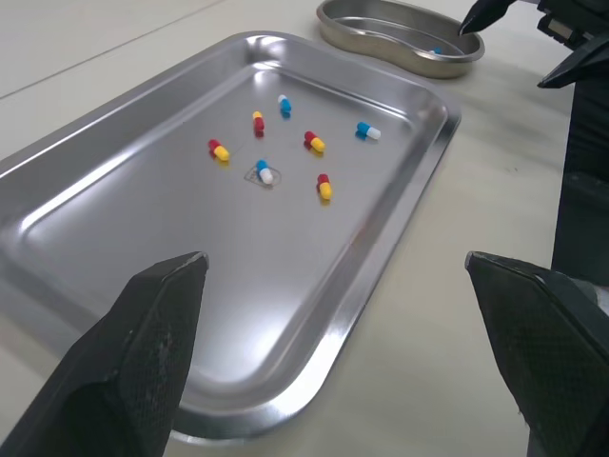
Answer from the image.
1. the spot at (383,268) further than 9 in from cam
No.
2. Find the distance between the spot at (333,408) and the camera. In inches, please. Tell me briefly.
Roughly 6.5 in.
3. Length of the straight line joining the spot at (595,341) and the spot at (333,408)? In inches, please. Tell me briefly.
Just about 4.9 in.
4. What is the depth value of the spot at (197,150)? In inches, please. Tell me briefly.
Roughly 10.3 in from the viewpoint.
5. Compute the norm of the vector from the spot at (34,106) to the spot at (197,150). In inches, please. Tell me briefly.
Estimated: 5.4 in.
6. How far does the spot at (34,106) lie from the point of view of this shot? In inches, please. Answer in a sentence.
It's about 11.0 in away.
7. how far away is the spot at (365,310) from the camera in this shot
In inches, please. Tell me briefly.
Close to 7.7 in.
